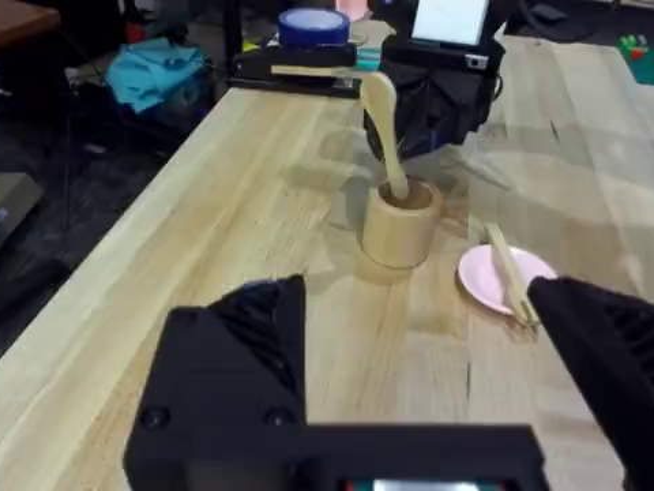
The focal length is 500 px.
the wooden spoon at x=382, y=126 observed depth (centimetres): 36
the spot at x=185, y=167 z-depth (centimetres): 53
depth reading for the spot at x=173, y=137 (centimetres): 195
